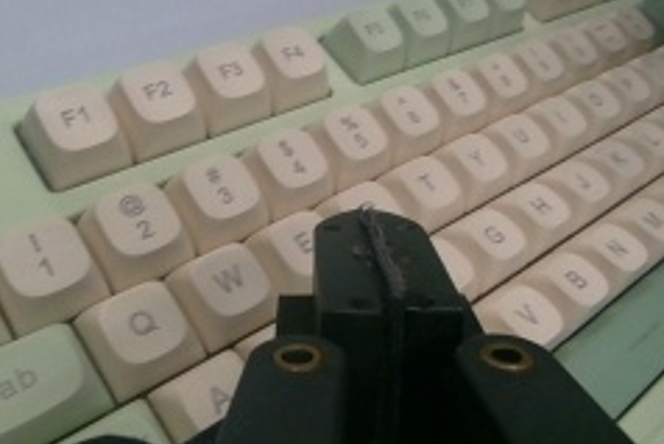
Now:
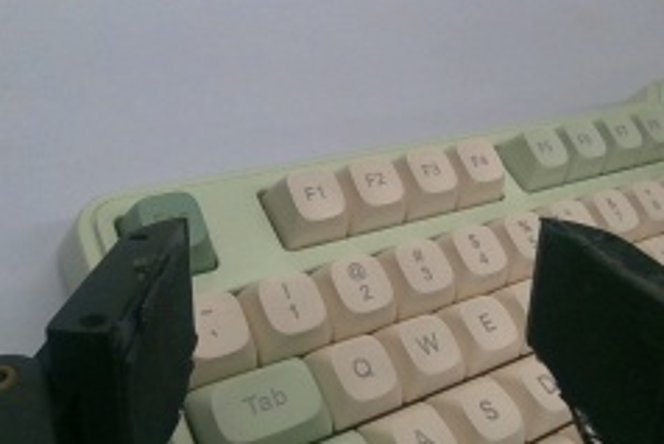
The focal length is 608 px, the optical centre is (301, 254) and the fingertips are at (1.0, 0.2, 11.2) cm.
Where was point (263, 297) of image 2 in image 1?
[2, 256]
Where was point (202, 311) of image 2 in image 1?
out of view
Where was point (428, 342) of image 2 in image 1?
[228, 277]
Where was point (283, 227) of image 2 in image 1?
[46, 164]
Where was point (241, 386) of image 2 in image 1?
out of view
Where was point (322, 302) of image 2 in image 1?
[85, 251]
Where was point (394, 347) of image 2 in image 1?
[185, 291]
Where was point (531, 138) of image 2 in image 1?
[356, 20]
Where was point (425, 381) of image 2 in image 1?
[226, 324]
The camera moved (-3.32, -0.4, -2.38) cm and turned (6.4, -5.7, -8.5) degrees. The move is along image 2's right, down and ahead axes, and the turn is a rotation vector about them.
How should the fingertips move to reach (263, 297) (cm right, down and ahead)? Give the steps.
In image 1: (2, 256)
Lens distortion: small
Without the rotation = (2, 256) rotated by (-6.4, 5.7, 8.5) degrees = (71, 284)
Parallax in x = 71 − 263 = -192 px
Pixels from centre = 71 − 301 = -230 px
Depth = (focal length × move right − pixels from centre × move ahead) ÷ parallax = (608 × (-3.32) − (-230) × (-2.38)) ÷ (-192) = (-2018.56 − 547.4) ÷ (-192) = -2565.96 ÷ (-192) = 13.4 cm
Right of the camera = (x − centre x) × depth ÷ focal length = (263 − 301) × 13.4 ÷ 608 = -0.8 cm
Down from the camera = (y − centre y) × depth ÷ focal length = (297 − 254) × 13.4 ÷ 608 = 0.9 cm
Offset = (right, down, depth) − fingertips = (-0.8, 0.9, 13.4) − (1.0, 0.2, 11.2) = (-1.8, 0.7, 2.2) cm
Between the fingers? no
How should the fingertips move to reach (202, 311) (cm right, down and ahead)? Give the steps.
In image 1: out of view, so can't triangulate
Depth by eye ≈ 12.7 cm
Right of the camera = (x − centre x) × depth ÷ focal length = (202 − 301) × 12.7 ÷ 608 = -2.1 cm
Down from the camera = (y − centre y) × depth ÷ focal length = (311 − 254) × 12.7 ÷ 608 = 1.2 cm
Offset = (right, down, depth) − fingertips = (-2.1, 1.2, 12.7) − (1.0, 0.2, 11.2) = (-3.1, 1.0, 1.5) cm
Between the fingers? maybe
